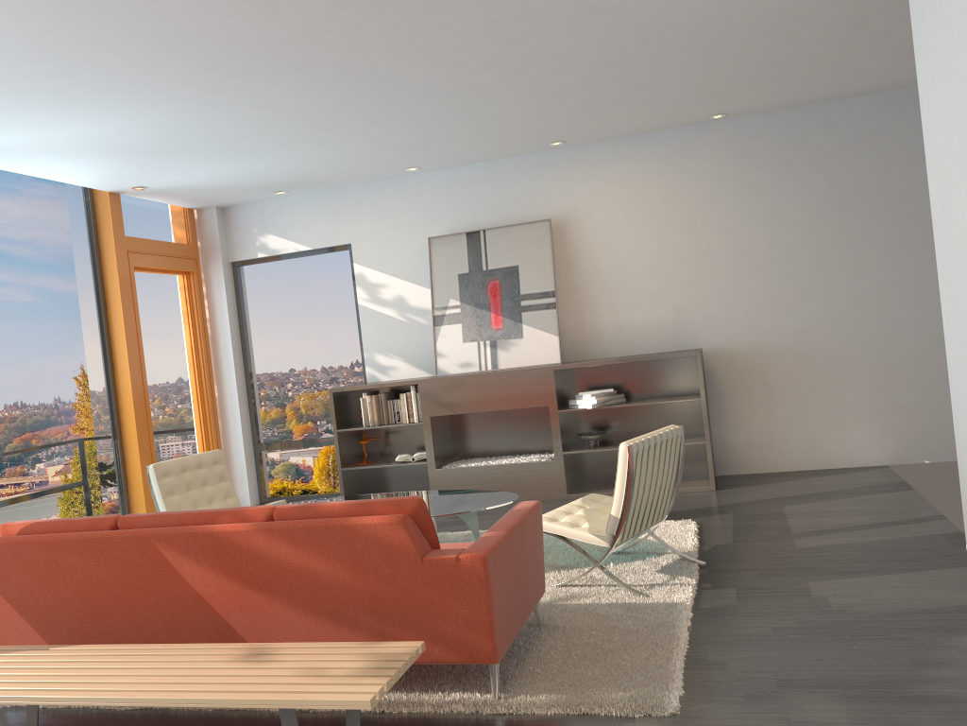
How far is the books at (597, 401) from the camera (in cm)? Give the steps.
Endpoints: (568, 405), (625, 397)
Real size ~ 50.4 cm
Apparent size = sqrt((625 - 568)**2 + (405 - 397)**2) = 58 px
Focal length ~ 840 px
Depth = focal length * real size / apparent size = 840 * 50.4 / 58 = 729.9 cm
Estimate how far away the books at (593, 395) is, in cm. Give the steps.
Endpoints: (575, 396), (617, 393)
Real size ~ 36.6 cm
Apparent size = sqrt((617 - 575)**2 + (396 - 393)**2) = 42 px
Depth = focal length * real size / apparent size = 840 * 36.6 / 42 = 732.0 cm
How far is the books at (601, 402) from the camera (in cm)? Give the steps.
Endpoints: (569, 402), (626, 400)
Real size ~ 50.2 cm
Apparent size = sqrt((626 - 569)**2 + (402 - 400)**2) = 57 px
Depth = focal length * real size / apparent size = 840 * 50.2 / 57 = 739.8 cm
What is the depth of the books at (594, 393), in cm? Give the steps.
Endpoints: (575, 396), (616, 390)
Real size ~ 35.8 cm
Apparent size = sqrt((616 - 575)**2 + (396 - 390)**2) = 41 px
Depth = focal length * real size / apparent size = 840 * 35.8 / 41 = 733.5 cm
